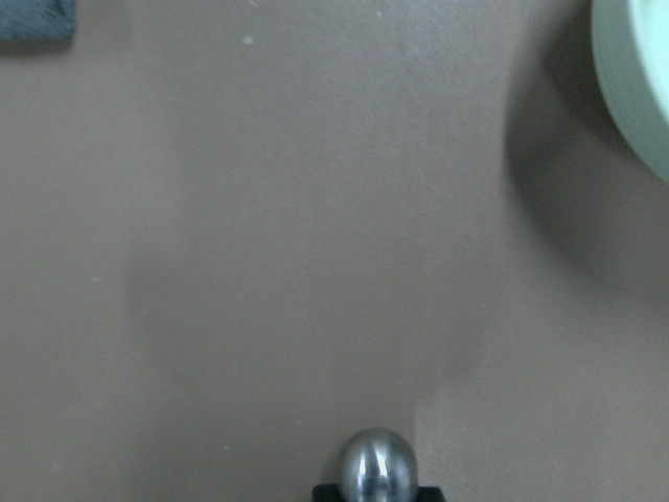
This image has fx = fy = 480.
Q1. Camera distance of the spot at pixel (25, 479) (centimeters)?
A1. I'd estimate 17.9 cm.

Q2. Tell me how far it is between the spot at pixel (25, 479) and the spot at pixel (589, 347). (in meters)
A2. It comes to 0.214 m.

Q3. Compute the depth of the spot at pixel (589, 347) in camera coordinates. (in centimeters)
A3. 17.7 cm or so.

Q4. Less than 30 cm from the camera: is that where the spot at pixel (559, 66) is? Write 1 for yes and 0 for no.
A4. 1

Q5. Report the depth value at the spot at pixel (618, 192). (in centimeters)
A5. Maybe 17.4 cm.

